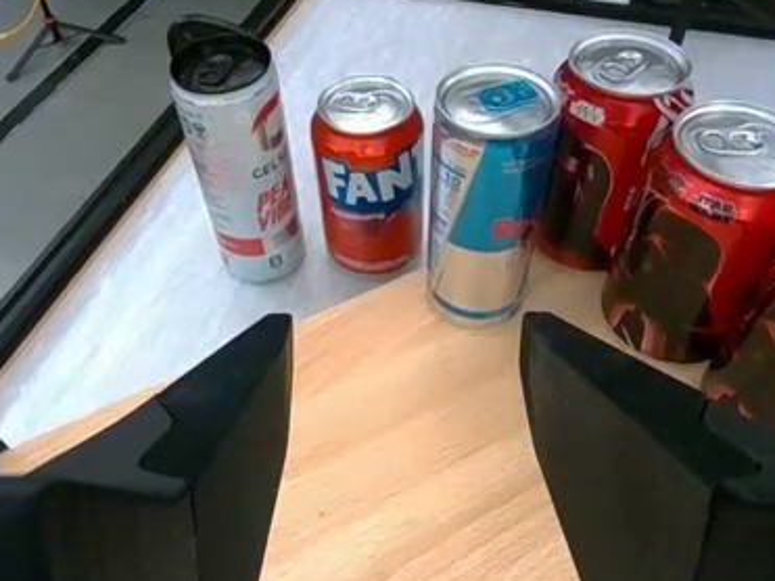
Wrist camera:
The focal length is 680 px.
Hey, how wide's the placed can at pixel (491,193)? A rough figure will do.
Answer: roughly 52 mm
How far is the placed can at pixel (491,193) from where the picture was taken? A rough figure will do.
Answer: roughly 300 mm
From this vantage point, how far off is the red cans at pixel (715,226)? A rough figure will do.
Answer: roughly 263 mm
